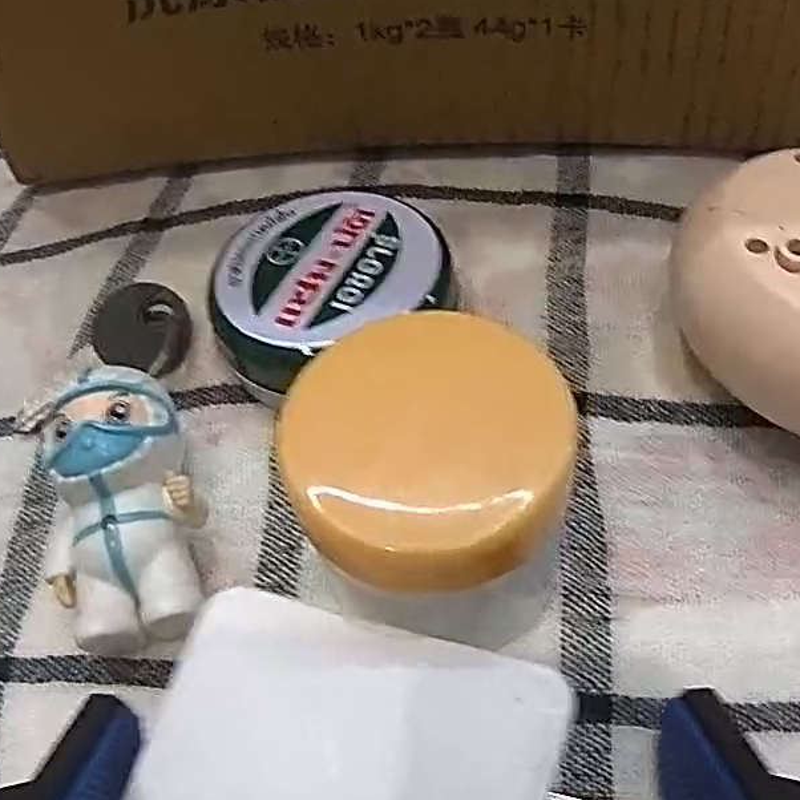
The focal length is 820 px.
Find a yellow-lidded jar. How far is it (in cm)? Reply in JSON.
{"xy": [424, 461], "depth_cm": 10.2}
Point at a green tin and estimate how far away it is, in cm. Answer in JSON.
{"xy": [338, 289], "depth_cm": 14.7}
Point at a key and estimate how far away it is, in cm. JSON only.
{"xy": [140, 320], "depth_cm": 16.5}
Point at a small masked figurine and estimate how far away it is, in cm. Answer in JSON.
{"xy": [118, 501], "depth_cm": 12.9}
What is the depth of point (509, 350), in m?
0.109
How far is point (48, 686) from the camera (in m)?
0.132
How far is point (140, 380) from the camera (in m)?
0.136
